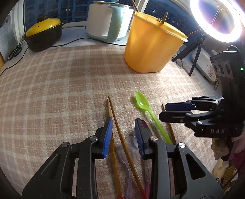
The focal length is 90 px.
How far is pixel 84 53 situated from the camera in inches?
9.19

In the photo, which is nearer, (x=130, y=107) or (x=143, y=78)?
(x=130, y=107)

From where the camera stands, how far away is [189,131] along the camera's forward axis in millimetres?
187

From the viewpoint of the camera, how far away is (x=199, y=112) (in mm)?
231

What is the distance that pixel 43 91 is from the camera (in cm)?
14.6

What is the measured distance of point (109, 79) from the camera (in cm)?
20.5

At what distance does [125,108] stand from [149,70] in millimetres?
131

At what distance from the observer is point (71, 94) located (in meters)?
0.163

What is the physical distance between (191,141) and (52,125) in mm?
305

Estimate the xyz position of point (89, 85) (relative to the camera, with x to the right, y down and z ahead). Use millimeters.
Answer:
(-68, -24, 184)

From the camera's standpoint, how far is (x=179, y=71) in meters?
0.324

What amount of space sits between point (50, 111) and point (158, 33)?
9.61 inches

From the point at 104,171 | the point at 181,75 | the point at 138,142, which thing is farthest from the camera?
the point at 181,75

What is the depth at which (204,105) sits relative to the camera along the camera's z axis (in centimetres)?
13.0

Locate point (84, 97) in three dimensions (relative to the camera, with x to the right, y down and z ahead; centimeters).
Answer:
(-7.2, 0.1, 16.7)

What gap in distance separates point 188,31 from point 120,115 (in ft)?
3.026

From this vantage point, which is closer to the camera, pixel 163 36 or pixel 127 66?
pixel 163 36
